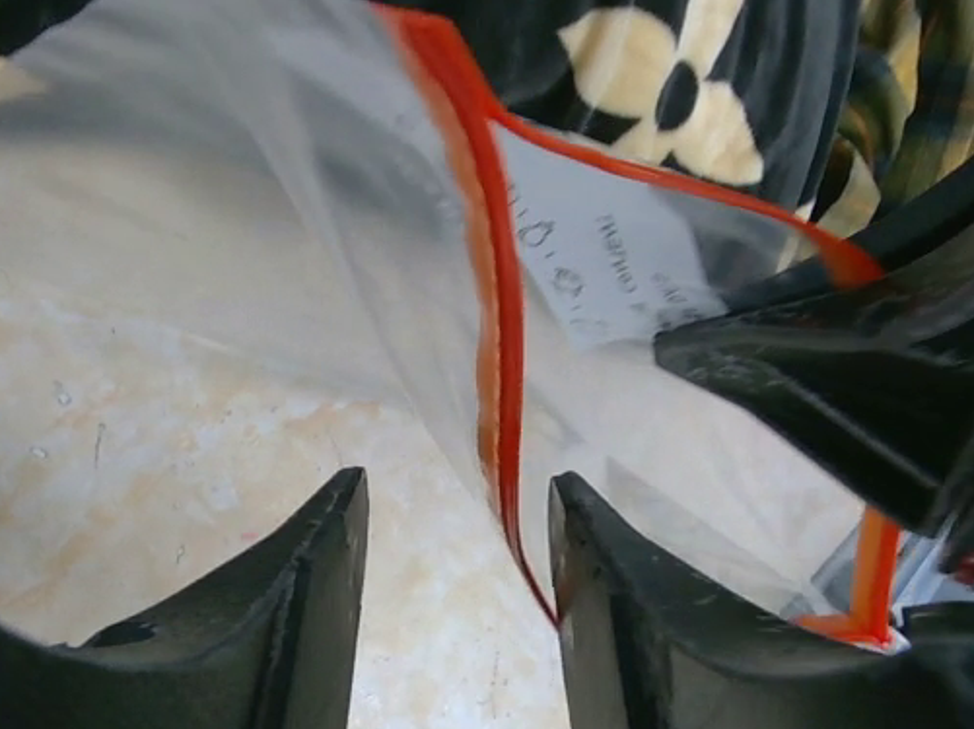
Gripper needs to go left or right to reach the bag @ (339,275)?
left
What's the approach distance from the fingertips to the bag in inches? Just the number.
8.5
